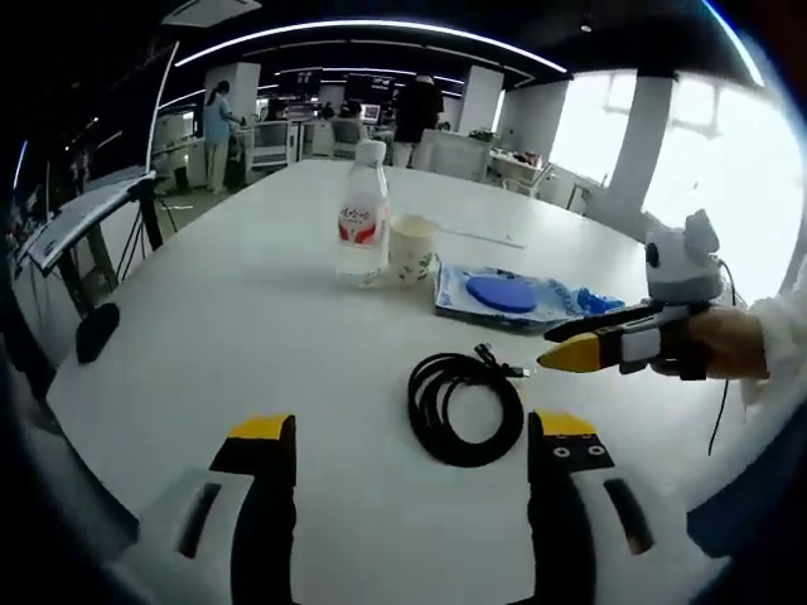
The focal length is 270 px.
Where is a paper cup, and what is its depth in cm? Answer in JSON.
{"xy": [410, 232], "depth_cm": 32.2}
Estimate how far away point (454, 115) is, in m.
4.80
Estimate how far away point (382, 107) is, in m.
2.77
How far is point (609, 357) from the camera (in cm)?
15.9
